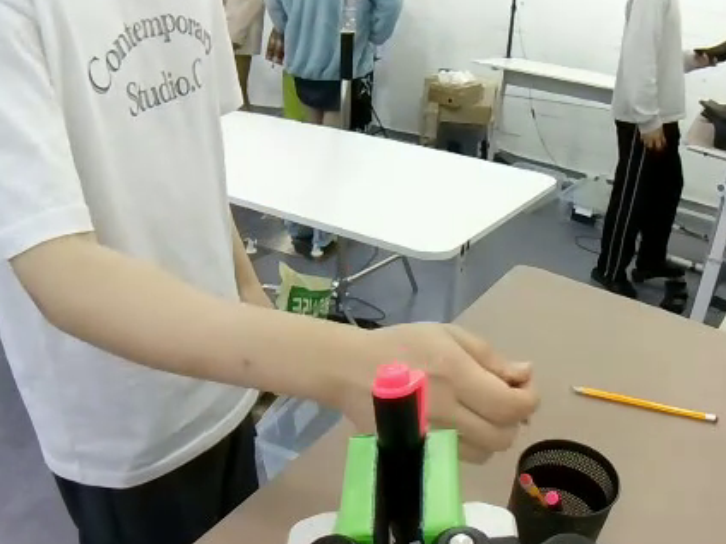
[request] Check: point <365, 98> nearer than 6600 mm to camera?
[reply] Yes
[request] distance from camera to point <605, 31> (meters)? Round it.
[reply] 3.66 m
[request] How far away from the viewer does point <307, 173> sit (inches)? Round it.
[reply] 53 in
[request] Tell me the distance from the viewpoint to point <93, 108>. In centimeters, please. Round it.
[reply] 47 cm
